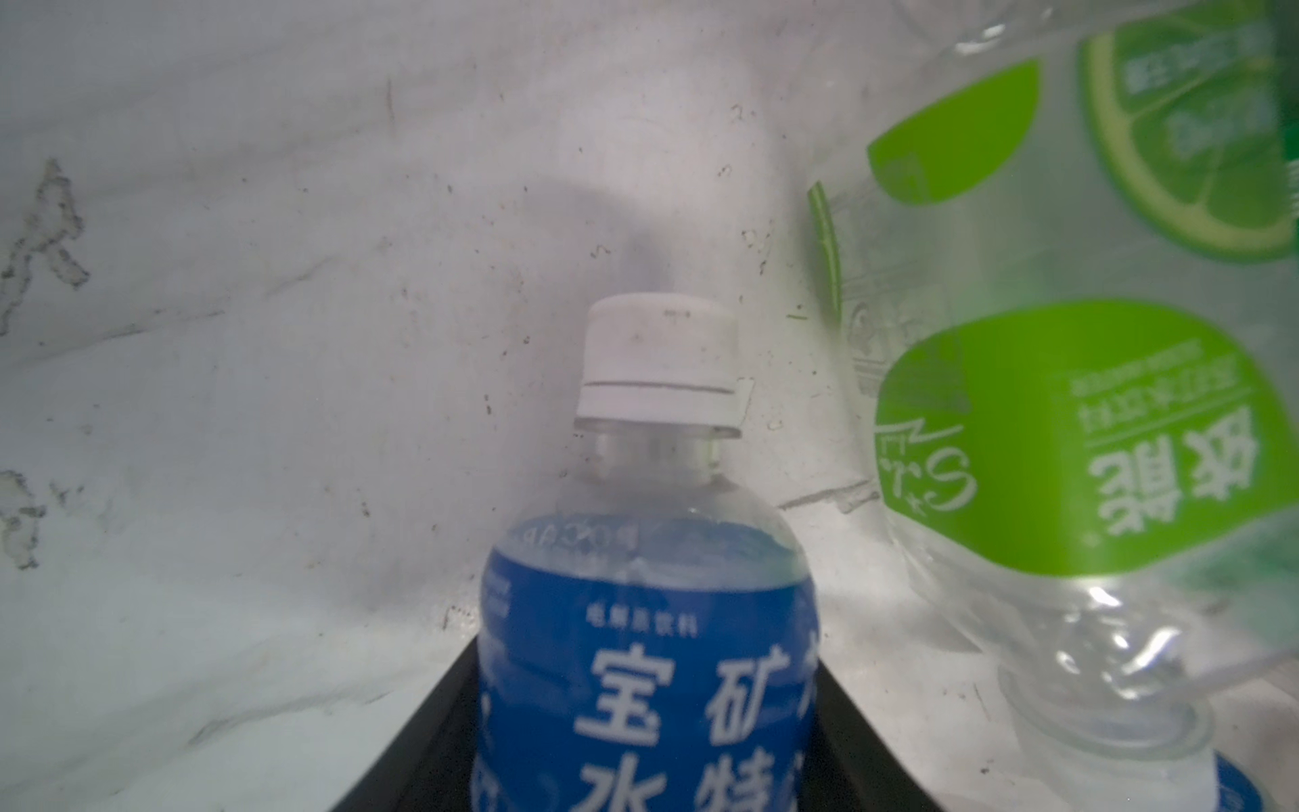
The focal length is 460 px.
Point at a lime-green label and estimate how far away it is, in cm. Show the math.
Pixel: (1084, 438)
Opposite edges: (1062, 304), (1108, 573)
Span in pixels = √((1108 − 1062)² + (573 − 304)²) = 273 px
True span ≈ 3.9 cm
Depth = focal length × true span ÷ span in pixels = 460 × 3.9 ÷ 273 = 6.6 cm
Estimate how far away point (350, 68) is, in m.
0.104
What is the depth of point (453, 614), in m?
0.117
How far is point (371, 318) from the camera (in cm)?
10.9
